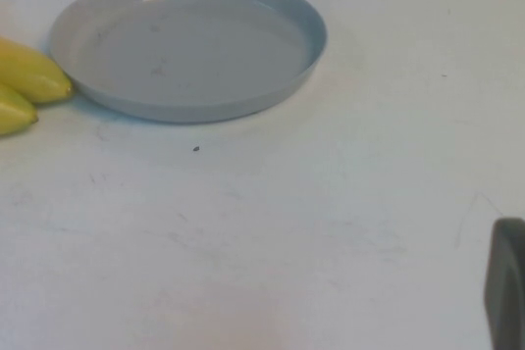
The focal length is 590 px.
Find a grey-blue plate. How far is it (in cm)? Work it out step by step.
Position in the image: (187, 43)
Edges: (47, 48), (325, 48)
Size in pixels = 325 - 47 = 278 px
Actual size ~ 19.7 cm
Depth = focal length * actual size / size in pixels = 590 * 19.7 / 278 = 41.8 cm
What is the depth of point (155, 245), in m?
0.311
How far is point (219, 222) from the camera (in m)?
0.325
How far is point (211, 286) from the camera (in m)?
0.294
